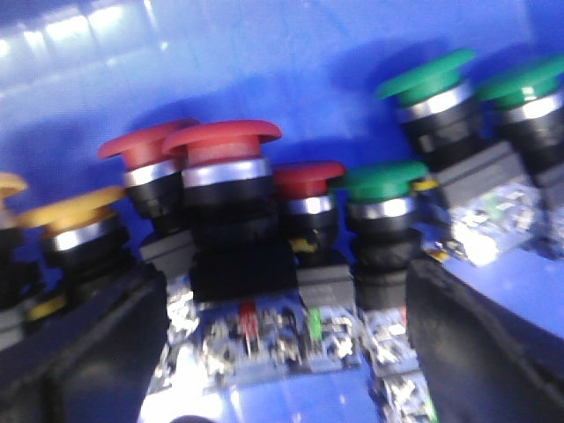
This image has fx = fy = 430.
**length the red button at <230, 140> please
Measure in centimetres. Digits only.**
3.7

**Find the true width of the red button at <230, 140>. Measure in centimetres. Digits only.**
1.2

**Any idea how far the red button at <230, 140> is from the red cap at <139, 147> in centimetres? Digits only.**
3.5

**What depth would a depth sensor at the camera report for the red cap at <139, 147> in centimetres? Digits only.**
14.4

**depth of the red button at <230, 140>
Measure in centimetres. Digits only.**
12.9

